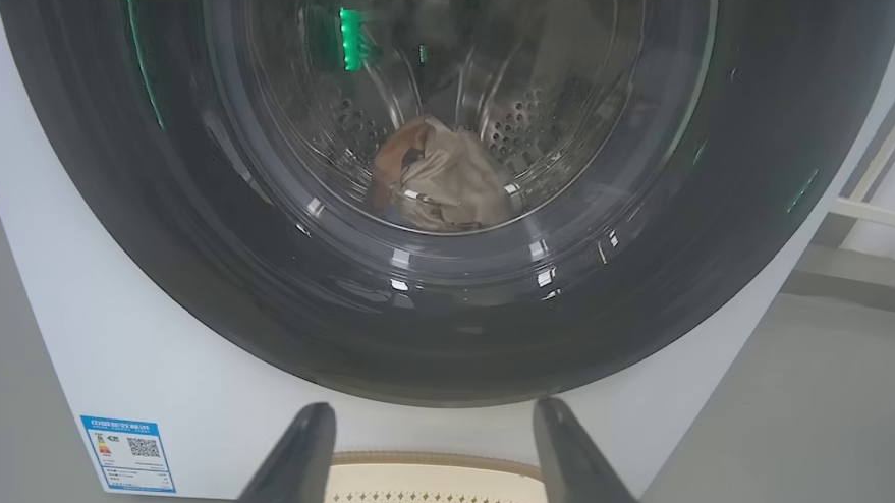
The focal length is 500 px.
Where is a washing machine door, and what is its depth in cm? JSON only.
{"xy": [450, 345], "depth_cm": 35.8}
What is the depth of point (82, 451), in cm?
53.8
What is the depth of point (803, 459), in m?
0.726
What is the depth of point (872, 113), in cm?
31.6
